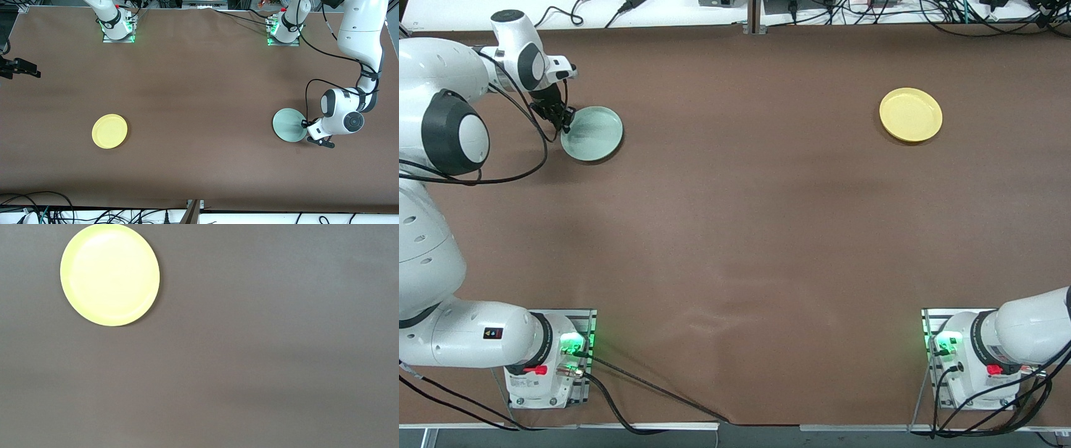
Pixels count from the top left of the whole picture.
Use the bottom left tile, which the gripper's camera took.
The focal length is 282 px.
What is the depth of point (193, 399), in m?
0.601
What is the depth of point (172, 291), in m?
0.541
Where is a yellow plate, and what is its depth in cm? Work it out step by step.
Position in the image: (110, 273)
Edges: (60, 274), (159, 274)
Size in pixels = 159 - 60 = 99 px
Physical size: about 18.6 cm
Distance = focal length * physical size / size in pixels = 282 * 18.6 / 99 = 53.0 cm
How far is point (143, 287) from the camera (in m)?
0.535
